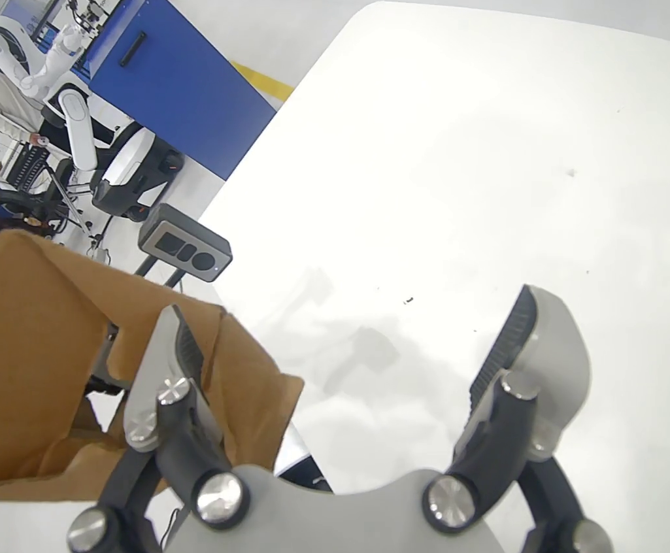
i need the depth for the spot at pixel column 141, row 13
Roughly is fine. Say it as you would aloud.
One thousand twenty-six millimetres
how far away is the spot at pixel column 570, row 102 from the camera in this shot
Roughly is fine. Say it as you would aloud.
Three hundred thirty-two millimetres
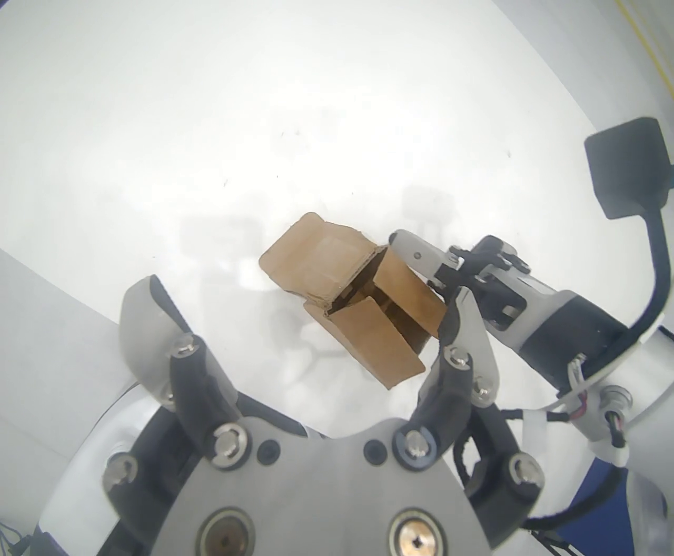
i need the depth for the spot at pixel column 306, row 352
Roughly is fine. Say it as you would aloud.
Two hundred fifty-six millimetres
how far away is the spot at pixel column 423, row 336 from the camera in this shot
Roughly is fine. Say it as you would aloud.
One hundred ninety millimetres
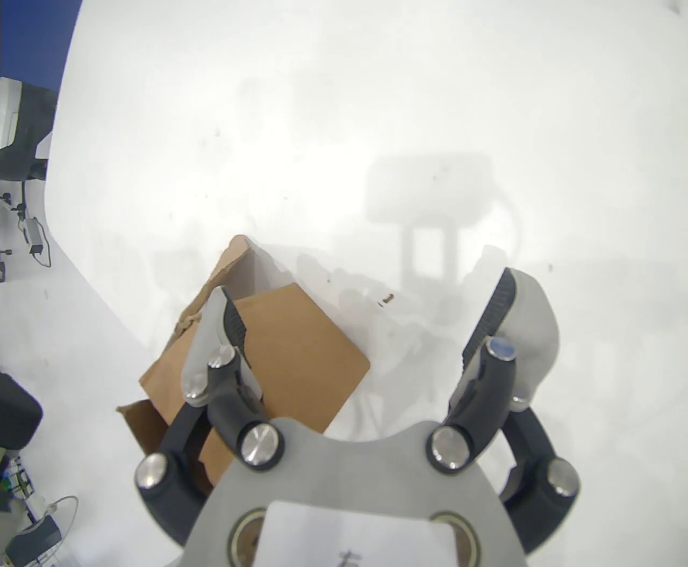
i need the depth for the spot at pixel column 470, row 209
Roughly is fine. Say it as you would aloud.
One hundred forty-one millimetres
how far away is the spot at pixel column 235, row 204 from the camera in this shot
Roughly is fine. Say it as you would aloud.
One hundred ninety-five millimetres
